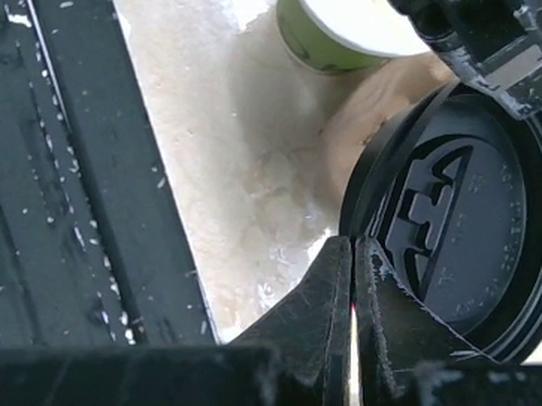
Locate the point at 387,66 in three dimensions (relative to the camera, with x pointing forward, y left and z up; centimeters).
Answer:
(30.1, -6.1, 7.2)

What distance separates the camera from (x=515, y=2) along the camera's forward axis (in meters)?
0.081

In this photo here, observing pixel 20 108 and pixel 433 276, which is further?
pixel 20 108

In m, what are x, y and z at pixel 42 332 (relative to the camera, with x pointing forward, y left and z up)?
(0.317, 0.113, -0.065)

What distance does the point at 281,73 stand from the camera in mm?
338

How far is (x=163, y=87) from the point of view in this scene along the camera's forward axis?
1.080ft

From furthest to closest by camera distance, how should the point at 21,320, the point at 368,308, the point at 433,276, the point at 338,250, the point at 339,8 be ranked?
the point at 21,320, the point at 339,8, the point at 433,276, the point at 338,250, the point at 368,308

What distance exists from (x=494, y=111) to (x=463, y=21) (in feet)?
0.246

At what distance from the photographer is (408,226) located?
0.515ft

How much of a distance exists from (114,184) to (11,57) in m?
0.081

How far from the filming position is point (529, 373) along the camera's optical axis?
0.032 meters

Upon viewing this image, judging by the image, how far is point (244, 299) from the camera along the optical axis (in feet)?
1.106

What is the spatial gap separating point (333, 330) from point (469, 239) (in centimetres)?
9.7

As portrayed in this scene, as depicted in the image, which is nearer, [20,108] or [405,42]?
[405,42]

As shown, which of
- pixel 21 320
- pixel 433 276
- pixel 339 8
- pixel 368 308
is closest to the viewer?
pixel 368 308

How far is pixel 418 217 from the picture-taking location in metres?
0.158

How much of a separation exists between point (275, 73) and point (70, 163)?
0.119 meters

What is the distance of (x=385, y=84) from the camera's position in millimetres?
301

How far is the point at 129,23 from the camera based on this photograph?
0.326 meters

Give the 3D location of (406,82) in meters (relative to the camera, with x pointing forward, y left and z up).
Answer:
(0.314, -0.074, 0.066)

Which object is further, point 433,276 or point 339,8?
point 339,8

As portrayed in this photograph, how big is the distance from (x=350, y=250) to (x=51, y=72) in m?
0.244
